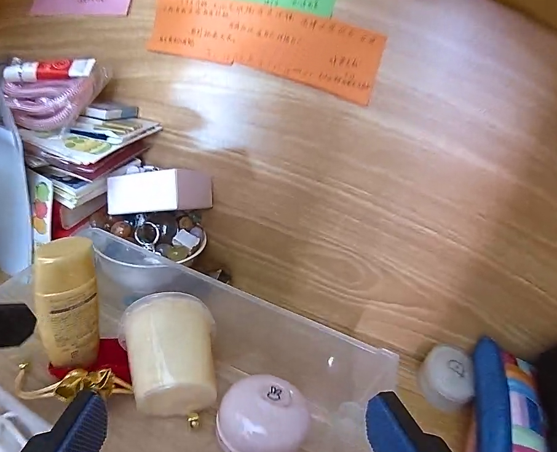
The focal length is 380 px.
Which of the two, the bin at (358, 364) or the surface at (503, 279), is further from the camera?
The surface at (503, 279).
Is the pink case at (262, 419) nearer the camera than the surface at (498, 43), or is it the reverse?
The pink case at (262, 419).
Could you check if the blue pouch at (505, 419) is closer to the camera than 50 centimetres?
Yes.
Tell me the distance between the camera and the surface at (152, 434). (in cm)
20.3 centimetres.
What is the depth value of the surface at (165, 84), in cm?
32.7 centimetres.
